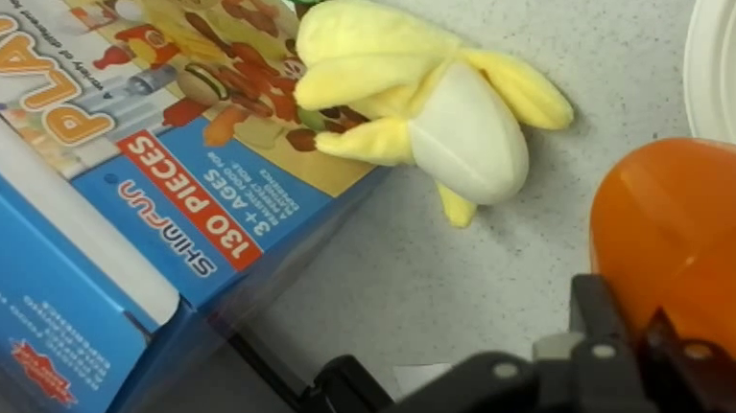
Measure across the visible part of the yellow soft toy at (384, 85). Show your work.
True span ≈ 12.3 cm
Edge pixels: (298, 38), (528, 165)
Span in pixels = √((528 − 298)² + (165 − 38)²) = 263 px
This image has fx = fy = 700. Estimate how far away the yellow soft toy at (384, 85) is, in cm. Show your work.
Distance from the camera = focal length × true span ÷ span in pixels = 700 × 12.3 ÷ 263 = 32.7 cm
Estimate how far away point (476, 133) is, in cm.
30.3
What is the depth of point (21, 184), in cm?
25.0
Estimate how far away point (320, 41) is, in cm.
32.0
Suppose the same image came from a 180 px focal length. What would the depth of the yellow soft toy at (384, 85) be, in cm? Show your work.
Distance from the camera = focal length × true span ÷ span in pixels = 180 × 12.3 ÷ 263 = 8.4 cm
